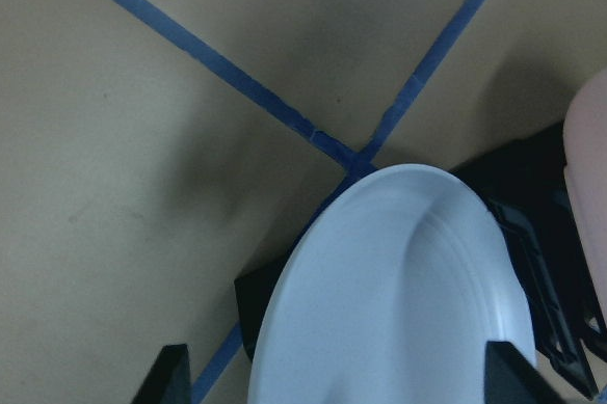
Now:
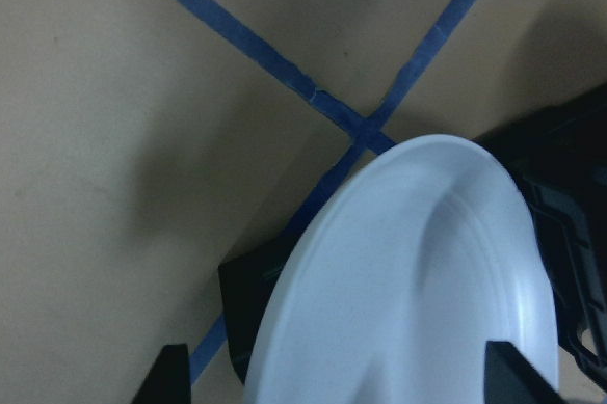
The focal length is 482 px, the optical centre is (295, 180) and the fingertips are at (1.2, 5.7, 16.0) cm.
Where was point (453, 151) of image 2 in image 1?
[424, 178]
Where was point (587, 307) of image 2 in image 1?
[549, 310]
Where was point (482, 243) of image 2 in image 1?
[462, 258]
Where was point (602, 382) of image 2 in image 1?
[569, 377]
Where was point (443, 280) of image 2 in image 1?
[425, 289]
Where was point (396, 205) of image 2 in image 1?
[379, 222]
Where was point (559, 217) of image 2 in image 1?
[517, 231]
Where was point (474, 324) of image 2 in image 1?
[458, 330]
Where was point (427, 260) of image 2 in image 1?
[411, 271]
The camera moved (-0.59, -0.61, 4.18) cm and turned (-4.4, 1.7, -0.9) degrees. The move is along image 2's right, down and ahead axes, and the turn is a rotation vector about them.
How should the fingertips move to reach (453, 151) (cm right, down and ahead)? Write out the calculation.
In image 1: (424, 178)
Lens distortion: small
With the camera's turn undone = (424, 178) rotated by (4.4, -1.7, 0.9) degrees = (409, 143)
Disparity in x = 409 − 453 = -44 px
Pixels from centre = 409 − 295 = 114 px
Depth = (focal length × move right − pixels from centre × move ahead) / disparity = (482 × (-0.59) − 114 × 4.18) / (-44) = (-284.38 − 476.52) / (-44) = -760.9 / (-44) = 17.3 cm
Right of the camera = (x − centre x) × depth / focal length = (453 − 295) × 17.3 / 482 = 5.7 cm
Down from the camera = (y − centre y) × depth / focal length = (151 − 180) × 17.3 / 482 = -1.0 cm
From the fingertips = (right, down, depth) − fingertips = (5.7, -1.0, 17.3) − (1.2, 5.7, 16.0) = (4.5, -6.7, 1.3) cm
Between the fingers? no
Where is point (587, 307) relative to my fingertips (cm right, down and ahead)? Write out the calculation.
In image 1: (549, 310)
Lens distortion: small
With the camera's turn undone = (549, 310) rotated by (4.4, -1.7, 0.9) degrees = (525, 273)
Disparity in x = 525 − 587 = -62 px
Pixels from centre = 525 − 295 = 230 px
Depth = (focal length × move right − pixels from centre × move ahead) / disparity = (482 × (-0.59) − 230 × 4.18) / (-62) = (-284.38 − 961.4) / (-62) = -1245.78 / (-62) = 20.1 cm
Right of the camera = (x − centre x) × depth / focal length = (587 − 295) × 20.1 / 482 = 12.2 cm
Down from the camera = (y − centre y) × depth / focal length = (307 − 180) × 20.1 / 482 = 5.3 cm
From the fingertips = (right, down, depth) − fingertips = (12.2, 5.3, 20.1) − (1.2, 5.7, 16.0) = (11.0, -0.4, 4.1) cm
Between the fingers? no
